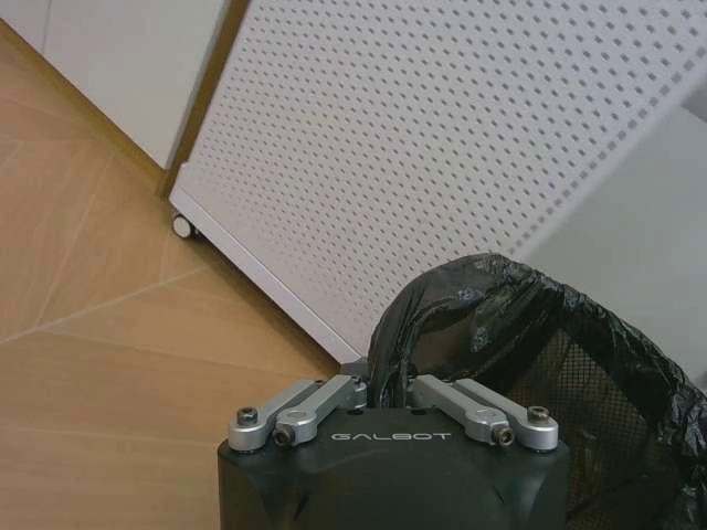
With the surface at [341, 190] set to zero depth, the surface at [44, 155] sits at 167 mm.
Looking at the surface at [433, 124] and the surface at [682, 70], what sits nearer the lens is the surface at [682, 70].
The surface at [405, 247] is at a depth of 632 mm.
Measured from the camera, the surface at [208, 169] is 759 mm away.
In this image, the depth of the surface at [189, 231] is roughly 833 mm.
